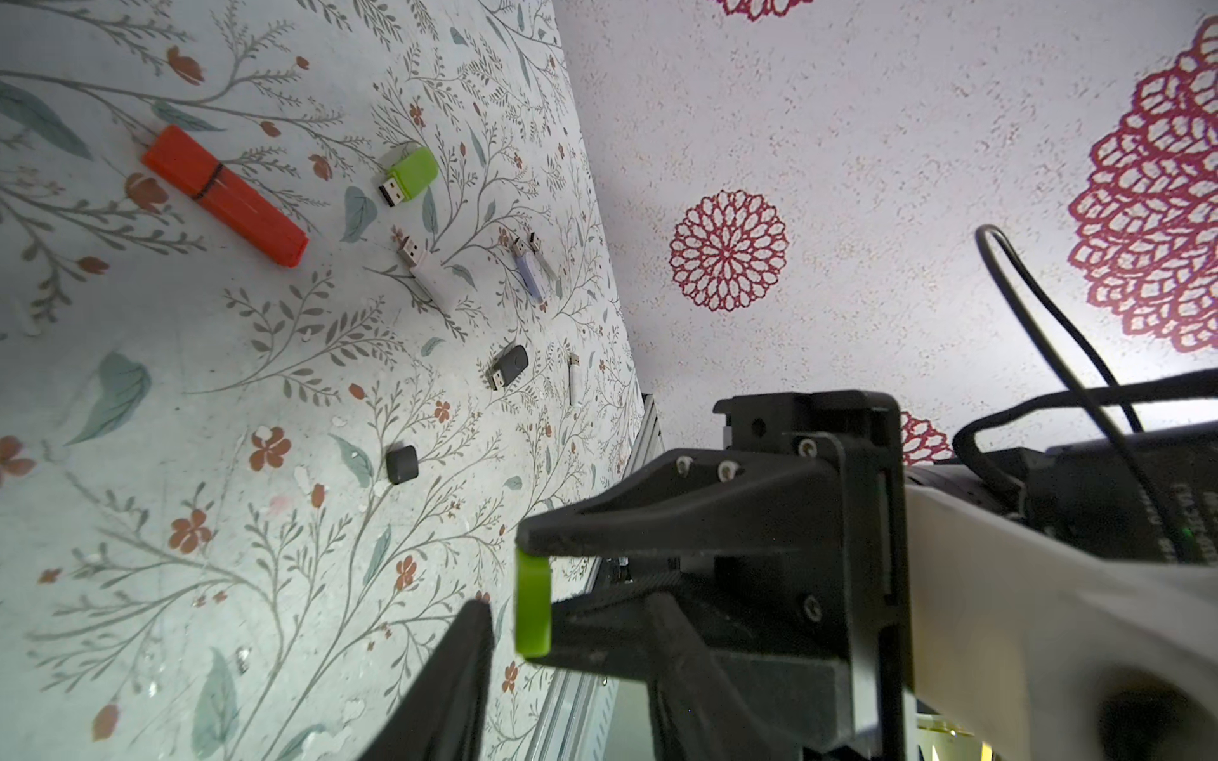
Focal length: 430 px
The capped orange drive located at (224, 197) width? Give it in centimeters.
1.8
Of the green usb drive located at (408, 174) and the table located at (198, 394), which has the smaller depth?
table
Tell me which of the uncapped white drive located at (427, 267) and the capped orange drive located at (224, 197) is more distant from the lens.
uncapped white drive
